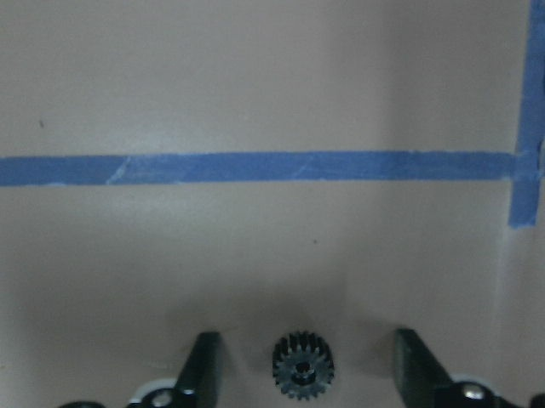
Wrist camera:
Is the small black bearing gear near (303, 367) in excess of 2 in from the lens?
a. Yes
b. No

a. Yes

quick q: the surface at (30, 280) under 8.7 in from the cam?
a. No
b. Yes

b. Yes

How far do you reckon the surface at (192, 124) is from the small black bearing gear near (303, 367)?
a. 3.7 in
b. 6.7 in

a. 3.7 in

From the camera, how far is the surface at (152, 125)?
a. 5.2 in
b. 10.2 in

a. 5.2 in

Please tell me the depth of the surface at (120, 35) as seen from the camera.
a. 8.0 in
b. 1.9 in
c. 5.0 in
d. 3.1 in

c. 5.0 in

